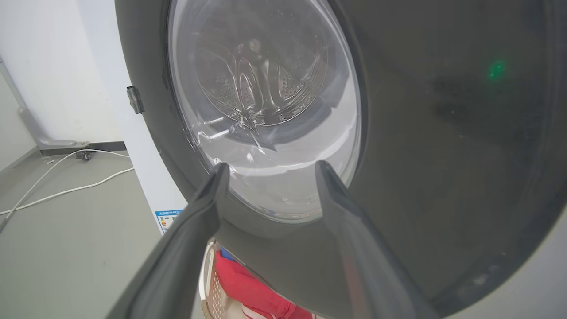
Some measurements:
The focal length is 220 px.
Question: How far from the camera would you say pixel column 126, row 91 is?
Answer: 37.2 cm

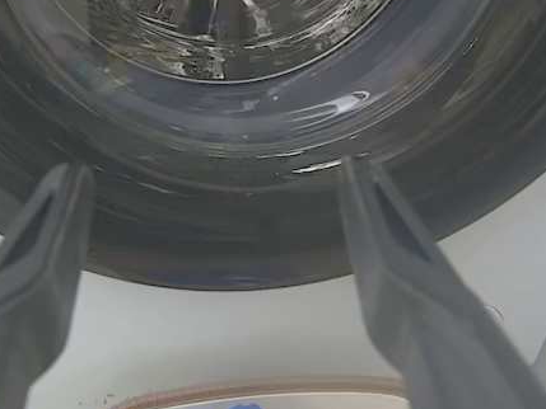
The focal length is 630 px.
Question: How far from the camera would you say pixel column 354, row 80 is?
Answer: 43.0 cm

